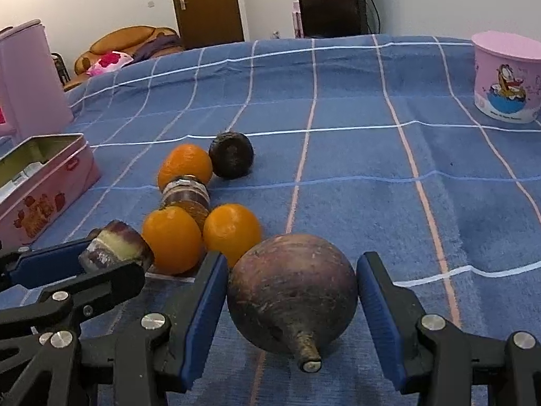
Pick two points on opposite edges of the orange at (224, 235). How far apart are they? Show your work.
Physical size ≈ 3.3 cm
Opposite edges: (209, 251), (251, 211)
Size in pixels = √((251 - 209)² + (251 - 211)²) = 58 px
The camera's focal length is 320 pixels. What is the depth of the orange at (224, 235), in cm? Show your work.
Distance = focal length · physical size / size in pixels = 320 · 3.3 / 58 = 18.2 cm
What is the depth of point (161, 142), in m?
0.35
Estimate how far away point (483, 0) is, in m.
0.90
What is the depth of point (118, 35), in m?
3.34
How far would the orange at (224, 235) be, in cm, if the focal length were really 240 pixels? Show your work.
Distance = focal length · physical size / size in pixels = 240 · 3.3 / 58 = 13.7 cm
